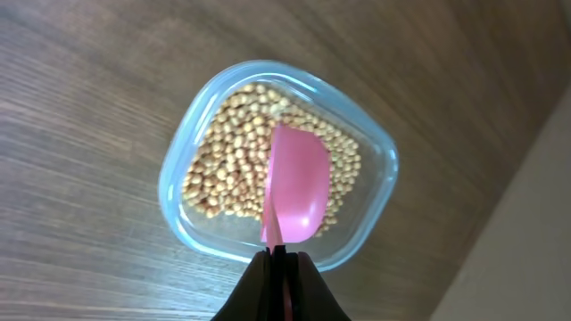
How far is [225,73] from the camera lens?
143mm

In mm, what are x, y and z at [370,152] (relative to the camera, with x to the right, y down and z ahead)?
(69, -6, 226)

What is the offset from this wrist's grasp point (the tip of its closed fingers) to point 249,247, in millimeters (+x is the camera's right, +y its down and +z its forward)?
(-22, 24, 100)

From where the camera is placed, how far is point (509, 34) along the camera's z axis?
0.357m

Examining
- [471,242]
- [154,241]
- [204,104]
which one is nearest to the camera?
[204,104]

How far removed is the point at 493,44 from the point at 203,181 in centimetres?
38.2

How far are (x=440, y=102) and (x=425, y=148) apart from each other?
57 millimetres

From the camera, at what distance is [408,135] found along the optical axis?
1.074ft

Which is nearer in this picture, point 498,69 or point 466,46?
point 466,46

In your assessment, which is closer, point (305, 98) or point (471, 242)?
point (305, 98)

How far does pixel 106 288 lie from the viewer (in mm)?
220

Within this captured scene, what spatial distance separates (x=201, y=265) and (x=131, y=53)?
17.7cm

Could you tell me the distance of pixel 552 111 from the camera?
0.484 m

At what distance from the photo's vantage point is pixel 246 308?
2.34 inches

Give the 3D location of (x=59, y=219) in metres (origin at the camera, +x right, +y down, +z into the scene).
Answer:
(-0.148, 0.040, 0.190)

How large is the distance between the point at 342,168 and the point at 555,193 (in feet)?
1.471

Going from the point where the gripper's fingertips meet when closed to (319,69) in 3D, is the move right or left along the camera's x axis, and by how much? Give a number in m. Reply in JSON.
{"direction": "right", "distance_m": 0.032}

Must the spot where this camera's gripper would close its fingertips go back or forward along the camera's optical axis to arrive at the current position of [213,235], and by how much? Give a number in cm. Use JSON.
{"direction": "forward", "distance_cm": 8.0}

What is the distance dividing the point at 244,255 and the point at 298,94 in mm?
106

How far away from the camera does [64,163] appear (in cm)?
18.1

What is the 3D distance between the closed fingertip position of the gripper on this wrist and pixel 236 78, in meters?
0.093

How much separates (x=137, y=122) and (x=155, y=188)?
5.1 cm

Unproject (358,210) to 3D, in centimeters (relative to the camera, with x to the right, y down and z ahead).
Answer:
(6.1, 4.1, 23.3)

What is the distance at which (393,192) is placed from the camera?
1.142 ft

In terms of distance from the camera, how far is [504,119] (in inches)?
16.46

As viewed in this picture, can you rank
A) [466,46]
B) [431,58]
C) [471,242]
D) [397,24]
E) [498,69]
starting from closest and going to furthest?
[397,24], [431,58], [466,46], [498,69], [471,242]

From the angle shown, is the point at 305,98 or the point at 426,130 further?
the point at 426,130
